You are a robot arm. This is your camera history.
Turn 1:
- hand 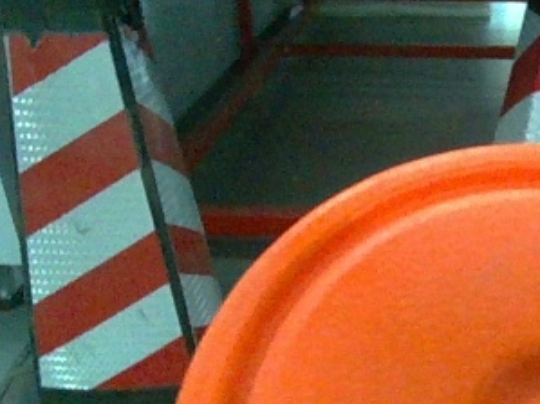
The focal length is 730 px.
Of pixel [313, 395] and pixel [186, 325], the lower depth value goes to pixel [313, 395].
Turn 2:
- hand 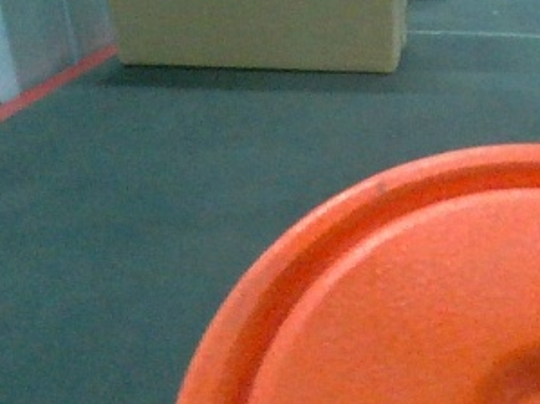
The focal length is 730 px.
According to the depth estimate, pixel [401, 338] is seventy-six millimetres from the camera.
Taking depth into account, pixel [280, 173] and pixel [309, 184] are forty-seven millimetres apart.
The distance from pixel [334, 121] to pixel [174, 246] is three hundred eighty-four millimetres.
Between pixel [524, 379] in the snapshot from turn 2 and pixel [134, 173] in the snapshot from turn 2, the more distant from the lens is pixel [134, 173] in the snapshot from turn 2.
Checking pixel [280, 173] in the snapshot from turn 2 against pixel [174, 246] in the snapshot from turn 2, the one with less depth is pixel [174, 246] in the snapshot from turn 2.
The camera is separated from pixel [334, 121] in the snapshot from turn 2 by nine hundred eighty-three millimetres.
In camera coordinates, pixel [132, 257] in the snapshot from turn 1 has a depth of eight hundred thirty-six millimetres.
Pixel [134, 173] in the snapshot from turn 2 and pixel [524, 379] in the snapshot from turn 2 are seven hundred ninety-three millimetres apart.
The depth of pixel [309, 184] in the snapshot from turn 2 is seven hundred eighty-seven millimetres.
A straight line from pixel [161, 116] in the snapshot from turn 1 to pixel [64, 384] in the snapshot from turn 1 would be three hundred thirty-one millimetres long.
